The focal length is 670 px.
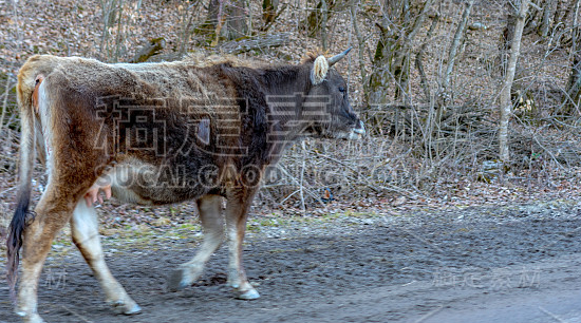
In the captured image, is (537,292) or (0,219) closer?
(537,292)

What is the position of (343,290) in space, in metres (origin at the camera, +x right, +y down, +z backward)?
(0.53, 1.30, -6.86)

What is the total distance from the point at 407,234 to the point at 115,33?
24.1 ft

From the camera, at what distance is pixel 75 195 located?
557 centimetres

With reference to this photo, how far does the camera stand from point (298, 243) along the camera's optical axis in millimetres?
9183

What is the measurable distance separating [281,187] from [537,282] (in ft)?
18.2

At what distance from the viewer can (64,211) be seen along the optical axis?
5523 mm

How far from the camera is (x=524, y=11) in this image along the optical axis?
15108 millimetres

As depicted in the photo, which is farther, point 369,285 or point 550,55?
point 550,55

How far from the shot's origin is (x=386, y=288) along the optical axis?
22.8ft

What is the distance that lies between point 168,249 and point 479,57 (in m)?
12.7

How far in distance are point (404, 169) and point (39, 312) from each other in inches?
361

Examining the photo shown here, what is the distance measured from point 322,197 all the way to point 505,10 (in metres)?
9.82

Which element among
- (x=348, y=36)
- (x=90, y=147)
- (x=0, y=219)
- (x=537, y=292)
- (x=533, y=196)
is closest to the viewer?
(x=90, y=147)

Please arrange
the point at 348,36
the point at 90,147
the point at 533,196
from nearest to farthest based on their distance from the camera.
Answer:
1. the point at 90,147
2. the point at 533,196
3. the point at 348,36

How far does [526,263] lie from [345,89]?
9.83 ft

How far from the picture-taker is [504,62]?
17.7 meters

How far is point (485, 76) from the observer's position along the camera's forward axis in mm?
17377

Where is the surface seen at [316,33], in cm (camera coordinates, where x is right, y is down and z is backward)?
(79, -397, -2073)

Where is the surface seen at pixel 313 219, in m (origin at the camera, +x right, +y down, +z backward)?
(0.37, 0.94, -11.05)

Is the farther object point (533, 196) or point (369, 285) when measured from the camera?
point (533, 196)

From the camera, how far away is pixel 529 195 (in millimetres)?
13549

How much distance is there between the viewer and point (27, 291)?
5.30 metres
